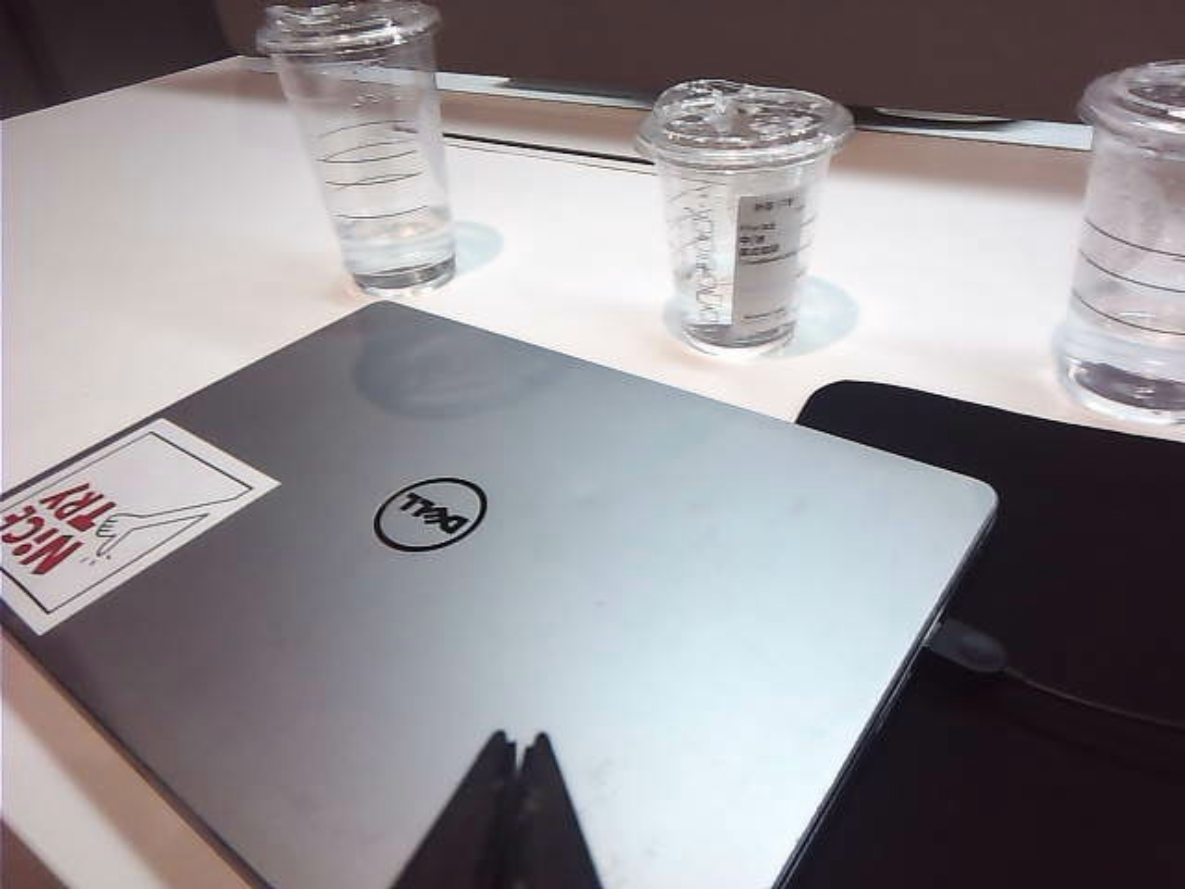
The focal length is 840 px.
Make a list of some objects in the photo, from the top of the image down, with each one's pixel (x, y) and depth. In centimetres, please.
- clear plastic cup: [358, 80], 42.2 cm
- clear plastic cup: [743, 167], 35.0 cm
- clear plastic cup: [1121, 341], 33.9 cm
- silver laptop: [302, 593], 27.1 cm
- black cable: [954, 641], 23.9 cm
- black mouse pad: [969, 780], 21.9 cm

